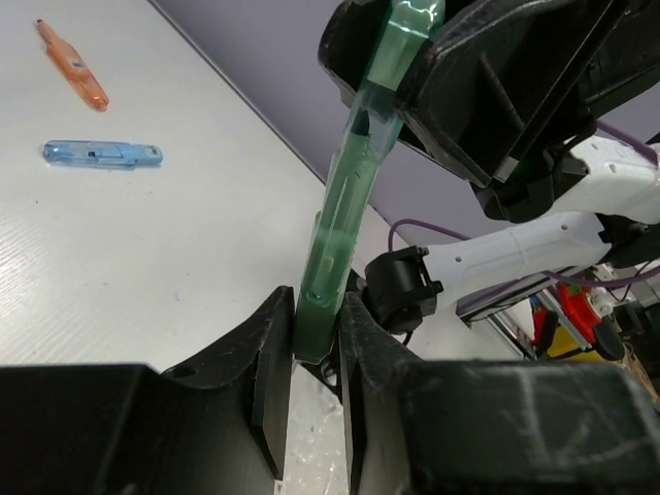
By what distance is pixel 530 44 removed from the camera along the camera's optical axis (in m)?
0.132

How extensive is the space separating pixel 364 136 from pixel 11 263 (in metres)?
0.337

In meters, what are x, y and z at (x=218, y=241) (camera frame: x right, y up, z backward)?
(-0.134, 0.013, -0.470)

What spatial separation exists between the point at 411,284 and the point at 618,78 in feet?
0.903

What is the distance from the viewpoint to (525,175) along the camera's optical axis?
0.254 metres

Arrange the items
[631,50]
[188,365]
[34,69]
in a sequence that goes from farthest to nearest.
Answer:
[34,69] → [631,50] → [188,365]

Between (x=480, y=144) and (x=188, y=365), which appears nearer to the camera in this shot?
(x=188, y=365)

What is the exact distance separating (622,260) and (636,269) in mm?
68

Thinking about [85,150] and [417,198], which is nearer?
[85,150]

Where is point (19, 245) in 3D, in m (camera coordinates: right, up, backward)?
(-0.252, 0.006, -0.320)

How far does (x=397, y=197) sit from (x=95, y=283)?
0.533m

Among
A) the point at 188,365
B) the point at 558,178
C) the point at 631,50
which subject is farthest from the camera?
the point at 558,178

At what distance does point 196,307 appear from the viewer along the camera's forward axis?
0.406 meters

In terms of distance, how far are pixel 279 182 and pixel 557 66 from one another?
19.93 inches

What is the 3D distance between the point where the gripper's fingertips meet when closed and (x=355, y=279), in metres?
0.434

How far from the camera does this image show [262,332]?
0.099 m

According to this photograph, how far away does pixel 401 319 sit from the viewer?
0.444m

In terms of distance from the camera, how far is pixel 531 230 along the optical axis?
0.444m

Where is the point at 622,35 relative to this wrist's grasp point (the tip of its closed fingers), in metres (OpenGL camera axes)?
(0.145, 0.121, -0.043)

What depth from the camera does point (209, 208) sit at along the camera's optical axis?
1.598 feet

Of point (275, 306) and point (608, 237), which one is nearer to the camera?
point (275, 306)

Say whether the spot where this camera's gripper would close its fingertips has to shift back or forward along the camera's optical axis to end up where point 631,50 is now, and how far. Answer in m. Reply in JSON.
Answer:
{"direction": "forward", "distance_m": 0.047}

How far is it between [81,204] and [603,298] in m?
1.447

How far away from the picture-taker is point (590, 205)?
33.6 cm

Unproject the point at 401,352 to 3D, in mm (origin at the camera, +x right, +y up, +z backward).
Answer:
(14, -21, -84)

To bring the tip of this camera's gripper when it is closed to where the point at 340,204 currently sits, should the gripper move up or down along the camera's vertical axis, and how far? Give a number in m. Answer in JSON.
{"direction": "up", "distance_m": 0.029}

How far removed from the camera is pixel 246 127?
24.76 inches
